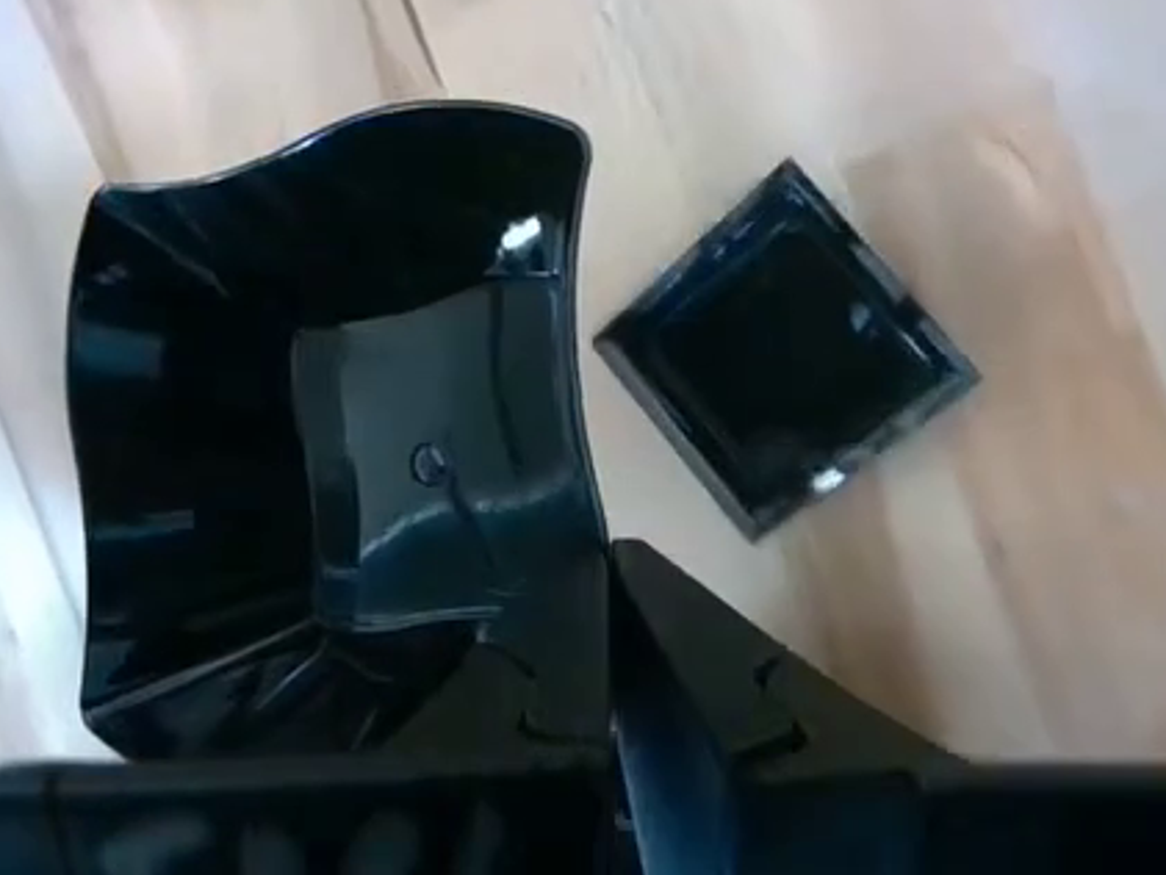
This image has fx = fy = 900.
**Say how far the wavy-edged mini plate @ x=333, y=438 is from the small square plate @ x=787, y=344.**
10.8 cm.

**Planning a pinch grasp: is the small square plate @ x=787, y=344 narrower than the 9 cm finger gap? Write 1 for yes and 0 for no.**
1

